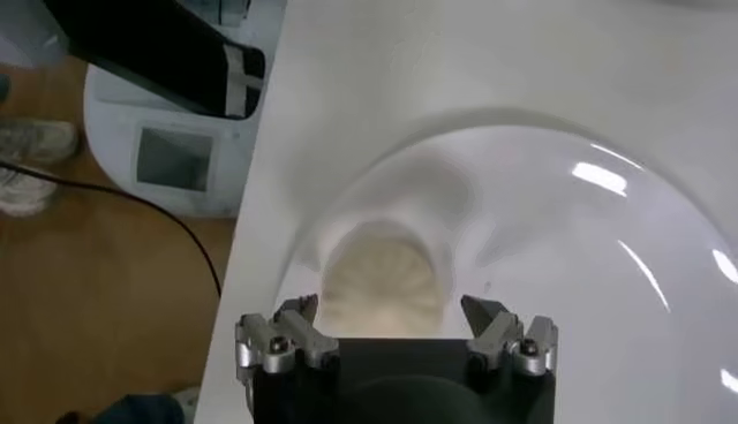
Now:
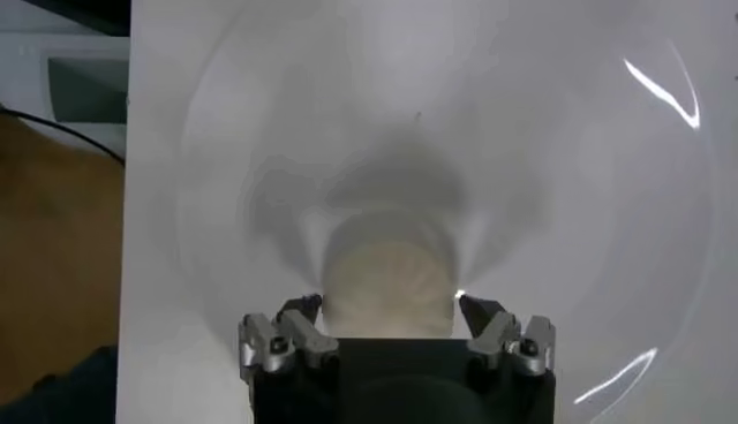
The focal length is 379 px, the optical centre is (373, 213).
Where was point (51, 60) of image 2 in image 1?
[144, 130]
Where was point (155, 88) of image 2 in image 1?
[259, 224]
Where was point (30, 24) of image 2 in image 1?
[135, 99]
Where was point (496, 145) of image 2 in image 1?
[558, 311]
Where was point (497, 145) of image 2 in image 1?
[559, 311]
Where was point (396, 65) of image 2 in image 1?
[471, 229]
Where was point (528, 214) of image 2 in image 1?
[585, 381]
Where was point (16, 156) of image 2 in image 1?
[93, 200]
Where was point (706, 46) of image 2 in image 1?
out of view
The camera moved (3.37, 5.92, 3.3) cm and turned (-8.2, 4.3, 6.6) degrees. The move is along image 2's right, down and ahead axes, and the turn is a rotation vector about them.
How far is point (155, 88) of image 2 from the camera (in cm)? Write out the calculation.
Match in image 1: (259, 224)
Lens distortion: small
Corrected for the turn = (259, 224) rotated by (8.2, -4.3, -6.6) degrees = (226, 184)
Disparity in y = 184 - 88 = 96 px
Pixels from centre = 184 - 213 = -29 px
Depth = (focal length × move down - pixels from centre × move ahead) / disparity = (379 × 5.92 - (-29) × 3.3) / 96 = (2243.68 - (-95.7)) / 96 = 2339.38 / 96 = 24.4 cm
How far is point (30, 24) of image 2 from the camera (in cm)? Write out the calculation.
Match in image 1: (135, 99)
Lens distortion: small
Corrected for the turn = (135, 99) rotated by (8.2, -4.3, -6.6) degrees = (63, 62)
Disparity in y = 62 - 24 = 38 px
Pixels from centre = 62 - 213 = -151 px
Depth = (focal length × move down - pixels from centre × move ahead) / disparity = (379 × 5.92 - (-151) × 3.3) / 38 = (2243.68 - (-498.3)) / 38 = 2741.98 / 38 = 72.2 cm
